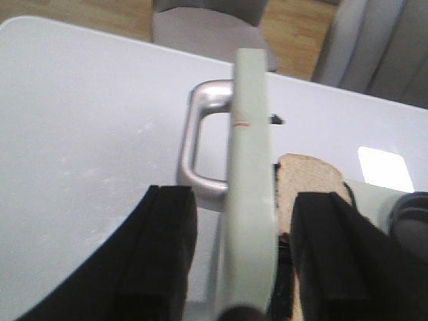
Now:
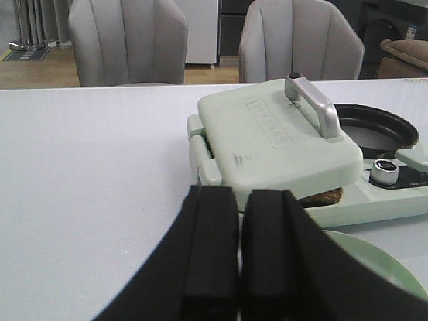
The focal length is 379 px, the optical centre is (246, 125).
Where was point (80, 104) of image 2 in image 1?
[136, 74]
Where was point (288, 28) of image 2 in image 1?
[397, 6]
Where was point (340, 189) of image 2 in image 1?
out of view
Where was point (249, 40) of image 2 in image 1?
[346, 12]
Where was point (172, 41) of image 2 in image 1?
out of view
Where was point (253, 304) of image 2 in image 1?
on the gripper
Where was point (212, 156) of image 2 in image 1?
hidden
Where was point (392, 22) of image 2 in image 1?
out of view
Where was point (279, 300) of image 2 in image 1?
on the gripper
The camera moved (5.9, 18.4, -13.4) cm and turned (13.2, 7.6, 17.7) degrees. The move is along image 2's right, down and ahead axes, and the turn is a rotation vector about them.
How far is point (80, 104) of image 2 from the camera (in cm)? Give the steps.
Match in image 1: (136, 74)
Lens distortion: small
Corrected for the turn = (136, 74) rotated by (-13.2, -7.6, -17.7) degrees = (81, 206)
Disparity in y = 206 - 104 = 102 px
Pixels from centre = 206 - 125 = 81 px
Depth = (focal length * move down - pixels from centre * move ahead) / disparity = (379 * 18.4 - 81 * (-13.4)) / 102 = (6973.6 - (-1085.4)) / 102 = 8059 / 102 = 79.0 cm
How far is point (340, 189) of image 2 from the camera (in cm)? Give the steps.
Match in image 1: out of view, so can't triangulate
Estimated depth ~ 45.6 cm
